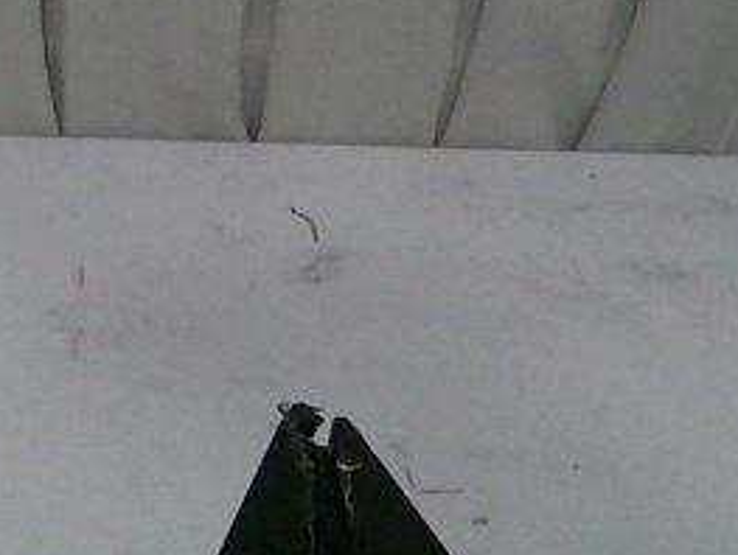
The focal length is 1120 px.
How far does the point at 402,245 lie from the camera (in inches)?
23.44

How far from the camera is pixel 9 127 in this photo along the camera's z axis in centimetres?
63.0

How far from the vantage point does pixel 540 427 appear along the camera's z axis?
1.628 feet

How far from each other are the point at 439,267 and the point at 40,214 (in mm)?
209

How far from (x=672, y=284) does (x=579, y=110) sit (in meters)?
0.135

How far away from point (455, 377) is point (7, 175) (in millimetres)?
271

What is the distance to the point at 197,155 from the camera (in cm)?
64.2

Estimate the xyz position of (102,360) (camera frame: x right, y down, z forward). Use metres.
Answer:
(-0.118, 0.037, 0.491)

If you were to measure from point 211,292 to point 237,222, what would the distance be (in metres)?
0.064

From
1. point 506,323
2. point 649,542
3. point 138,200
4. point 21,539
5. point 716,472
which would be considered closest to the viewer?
point 21,539

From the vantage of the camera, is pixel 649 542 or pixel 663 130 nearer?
pixel 649 542

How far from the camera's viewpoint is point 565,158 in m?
0.695

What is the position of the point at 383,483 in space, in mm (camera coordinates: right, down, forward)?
(1, 16, 92)

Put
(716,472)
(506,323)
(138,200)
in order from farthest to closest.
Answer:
(138,200), (506,323), (716,472)

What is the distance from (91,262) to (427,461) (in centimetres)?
19.6

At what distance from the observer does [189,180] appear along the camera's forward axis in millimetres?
620

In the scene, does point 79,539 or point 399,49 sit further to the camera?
point 399,49

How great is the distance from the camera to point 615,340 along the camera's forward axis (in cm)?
55.3

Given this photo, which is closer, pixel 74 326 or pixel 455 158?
pixel 74 326

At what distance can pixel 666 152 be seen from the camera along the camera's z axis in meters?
0.710

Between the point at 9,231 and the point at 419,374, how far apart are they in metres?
0.220

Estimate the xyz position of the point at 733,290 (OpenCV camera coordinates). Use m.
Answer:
(0.182, 0.005, 0.601)

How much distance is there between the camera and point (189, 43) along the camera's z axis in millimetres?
603
